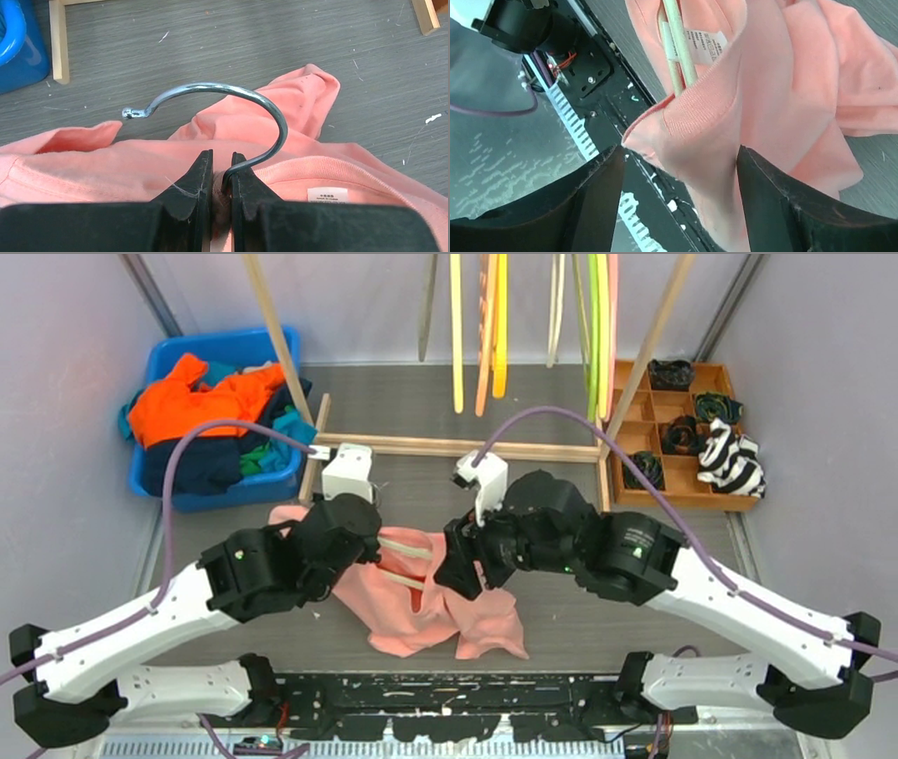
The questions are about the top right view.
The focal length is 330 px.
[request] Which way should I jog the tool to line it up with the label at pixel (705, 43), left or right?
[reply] right
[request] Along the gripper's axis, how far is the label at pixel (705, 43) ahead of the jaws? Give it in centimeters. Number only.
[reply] 7.1
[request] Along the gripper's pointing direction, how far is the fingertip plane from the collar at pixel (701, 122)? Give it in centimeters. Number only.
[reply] 0.5
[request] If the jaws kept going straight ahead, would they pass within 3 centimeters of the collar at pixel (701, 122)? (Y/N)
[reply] Y.
